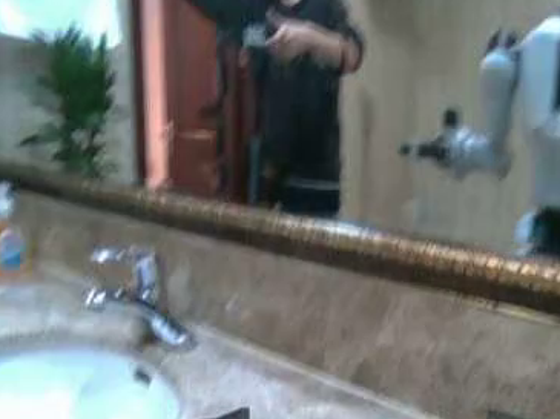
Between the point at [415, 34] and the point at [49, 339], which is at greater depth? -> point at [415, 34]
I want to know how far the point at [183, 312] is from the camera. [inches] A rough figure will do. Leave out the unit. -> 38
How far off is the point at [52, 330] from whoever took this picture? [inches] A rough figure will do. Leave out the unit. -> 37
